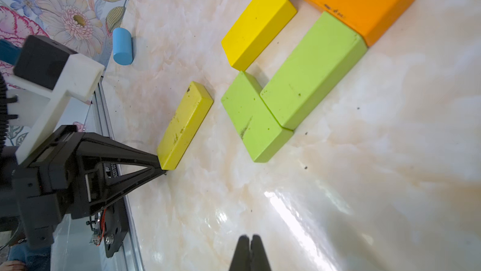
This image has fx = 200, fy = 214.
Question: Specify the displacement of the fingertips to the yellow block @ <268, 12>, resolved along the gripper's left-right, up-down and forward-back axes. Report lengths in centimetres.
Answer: The yellow block @ <268, 12> is 0.9 centimetres right, 9.5 centimetres up and 10.3 centimetres forward.

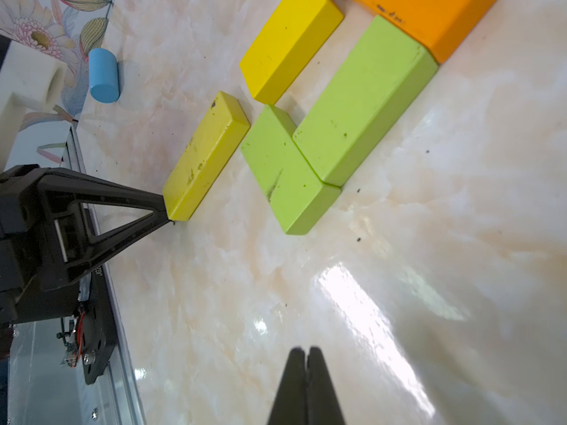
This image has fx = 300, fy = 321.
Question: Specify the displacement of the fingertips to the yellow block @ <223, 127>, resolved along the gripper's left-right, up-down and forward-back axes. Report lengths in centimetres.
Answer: The yellow block @ <223, 127> is 5.6 centimetres left, 4.4 centimetres up and 12.0 centimetres forward.

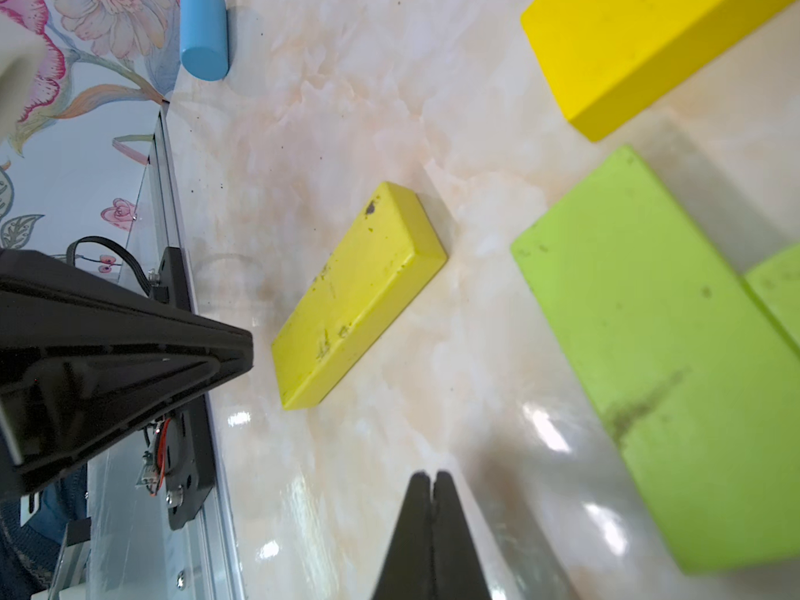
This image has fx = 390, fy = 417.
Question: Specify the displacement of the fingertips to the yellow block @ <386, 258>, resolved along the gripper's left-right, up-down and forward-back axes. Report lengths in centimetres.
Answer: The yellow block @ <386, 258> is 1.6 centimetres left, 4.4 centimetres up and 4.0 centimetres forward.

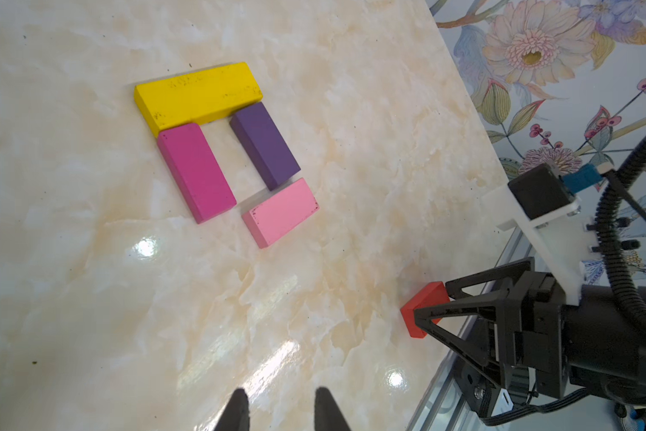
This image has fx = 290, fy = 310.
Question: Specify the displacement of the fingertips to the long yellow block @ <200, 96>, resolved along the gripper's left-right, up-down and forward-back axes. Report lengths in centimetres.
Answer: The long yellow block @ <200, 96> is 5.8 centimetres left, 8.4 centimetres up and 16.1 centimetres forward.

